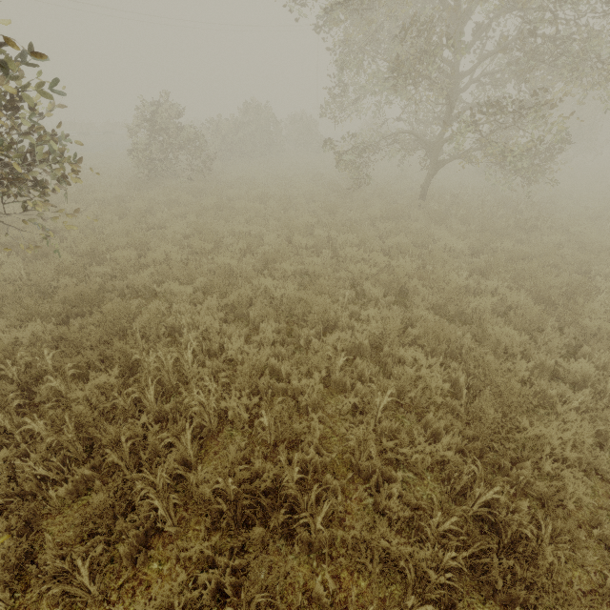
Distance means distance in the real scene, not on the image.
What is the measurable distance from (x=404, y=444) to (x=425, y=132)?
1447 centimetres

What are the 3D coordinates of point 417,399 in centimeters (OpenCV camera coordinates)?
(159, 134, 430)

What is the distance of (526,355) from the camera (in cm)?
505

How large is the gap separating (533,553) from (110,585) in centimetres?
376

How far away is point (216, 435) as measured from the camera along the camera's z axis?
397 centimetres

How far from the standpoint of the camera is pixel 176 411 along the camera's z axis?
13.6ft

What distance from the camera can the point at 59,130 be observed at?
28.8 meters

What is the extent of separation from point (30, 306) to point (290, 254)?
5223mm

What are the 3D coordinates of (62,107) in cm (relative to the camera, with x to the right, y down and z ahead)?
(-396, -323, 498)

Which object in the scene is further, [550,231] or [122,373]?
[550,231]

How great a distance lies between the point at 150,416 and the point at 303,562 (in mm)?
2366

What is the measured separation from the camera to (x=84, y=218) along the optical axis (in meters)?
9.08

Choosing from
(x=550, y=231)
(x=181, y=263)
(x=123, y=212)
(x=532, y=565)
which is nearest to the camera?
(x=532, y=565)

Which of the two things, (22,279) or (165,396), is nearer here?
(165,396)

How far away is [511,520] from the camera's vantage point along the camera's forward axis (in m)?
2.99

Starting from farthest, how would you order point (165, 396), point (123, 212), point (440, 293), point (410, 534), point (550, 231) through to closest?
point (123, 212) > point (550, 231) > point (440, 293) > point (165, 396) > point (410, 534)

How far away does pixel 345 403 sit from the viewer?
4426 mm

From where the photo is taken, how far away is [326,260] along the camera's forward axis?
808cm

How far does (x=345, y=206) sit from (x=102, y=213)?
8.36 m

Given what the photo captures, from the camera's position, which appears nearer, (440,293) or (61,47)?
(440,293)

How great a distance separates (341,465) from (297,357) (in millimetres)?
1642

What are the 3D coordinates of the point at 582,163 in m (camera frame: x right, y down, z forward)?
(17.14, -8.73, 18.81)

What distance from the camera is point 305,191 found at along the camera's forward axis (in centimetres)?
1401
